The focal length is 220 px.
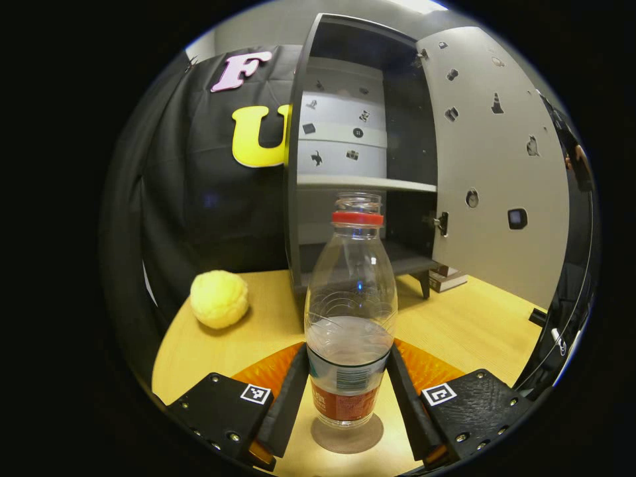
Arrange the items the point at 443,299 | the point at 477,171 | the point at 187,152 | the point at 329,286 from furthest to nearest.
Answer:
the point at 187,152 > the point at 443,299 > the point at 477,171 > the point at 329,286

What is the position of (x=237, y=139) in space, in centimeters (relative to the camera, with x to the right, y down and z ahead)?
(-31.8, -42.0, 67.9)

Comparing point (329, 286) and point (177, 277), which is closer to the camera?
point (329, 286)

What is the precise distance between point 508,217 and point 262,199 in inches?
29.31

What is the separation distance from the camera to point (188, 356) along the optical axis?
0.297m

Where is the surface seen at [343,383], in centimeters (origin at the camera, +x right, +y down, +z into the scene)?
(1.2, 10.6, 10.5)

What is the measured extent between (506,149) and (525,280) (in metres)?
0.271

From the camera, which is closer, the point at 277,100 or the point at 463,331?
the point at 463,331

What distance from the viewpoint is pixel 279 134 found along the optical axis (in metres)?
0.718

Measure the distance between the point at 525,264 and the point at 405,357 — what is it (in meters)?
0.311

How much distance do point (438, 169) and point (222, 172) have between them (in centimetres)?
71.5

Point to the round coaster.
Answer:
[346,436]

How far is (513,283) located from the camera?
0.243m

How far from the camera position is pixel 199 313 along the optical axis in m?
0.368

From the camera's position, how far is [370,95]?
0.593 metres

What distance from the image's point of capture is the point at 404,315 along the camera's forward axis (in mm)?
458

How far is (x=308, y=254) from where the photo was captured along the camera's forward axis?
0.559 metres

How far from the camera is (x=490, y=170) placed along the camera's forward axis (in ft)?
0.920
